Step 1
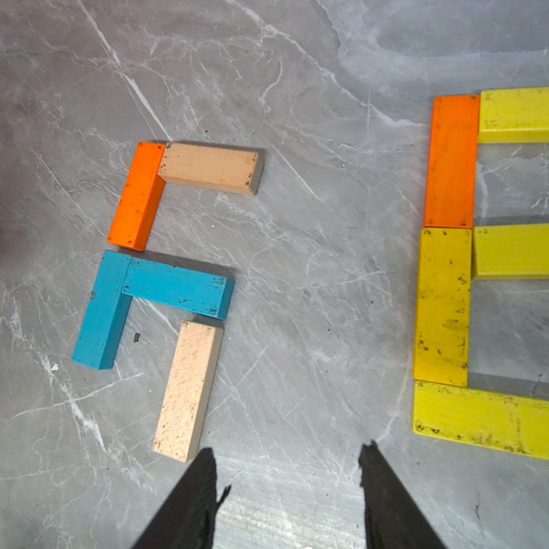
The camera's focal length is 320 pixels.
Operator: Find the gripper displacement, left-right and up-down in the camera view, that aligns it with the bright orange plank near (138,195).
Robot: 5.2 inches left and 1.0 inches up
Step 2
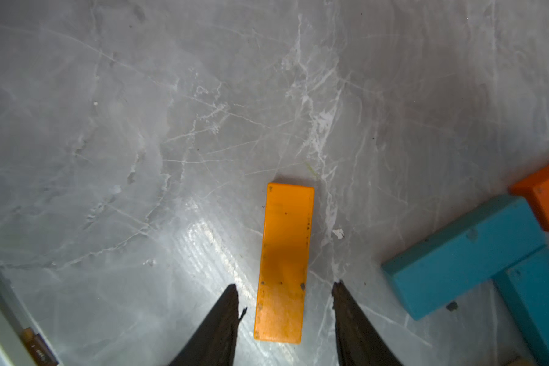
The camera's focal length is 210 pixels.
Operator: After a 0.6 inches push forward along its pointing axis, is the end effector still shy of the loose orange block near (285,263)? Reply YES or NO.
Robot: YES
